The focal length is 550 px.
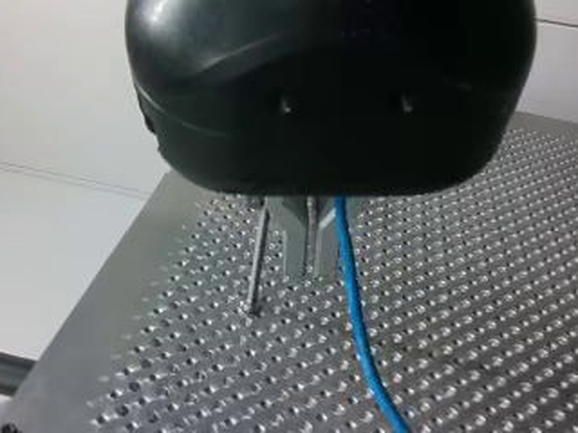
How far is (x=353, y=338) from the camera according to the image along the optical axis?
441mm

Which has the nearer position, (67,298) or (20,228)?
(67,298)

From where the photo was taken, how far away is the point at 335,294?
0.477 metres

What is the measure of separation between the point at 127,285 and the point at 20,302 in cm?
100.4

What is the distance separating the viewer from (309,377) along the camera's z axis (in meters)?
0.404

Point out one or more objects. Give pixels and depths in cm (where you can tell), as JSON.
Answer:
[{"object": "blue cable", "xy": [358, 325]}, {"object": "thin post", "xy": [259, 258], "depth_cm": 41.8}]

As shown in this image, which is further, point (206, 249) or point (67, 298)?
point (67, 298)

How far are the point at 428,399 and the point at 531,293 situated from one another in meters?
0.179

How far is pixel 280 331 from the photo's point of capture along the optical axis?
435 millimetres

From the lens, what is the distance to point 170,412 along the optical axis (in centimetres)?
36.4

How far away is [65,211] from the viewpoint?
62.27 inches

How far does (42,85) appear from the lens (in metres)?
1.493

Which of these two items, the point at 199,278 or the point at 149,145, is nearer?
the point at 199,278

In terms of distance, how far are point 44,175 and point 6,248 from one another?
0.329m

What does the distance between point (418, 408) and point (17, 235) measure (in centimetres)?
136.5

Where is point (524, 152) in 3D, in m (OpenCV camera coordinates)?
(0.314, -0.085, 0.752)

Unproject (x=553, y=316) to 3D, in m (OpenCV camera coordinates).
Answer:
(0.234, 0.089, 0.497)

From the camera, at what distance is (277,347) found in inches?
16.56
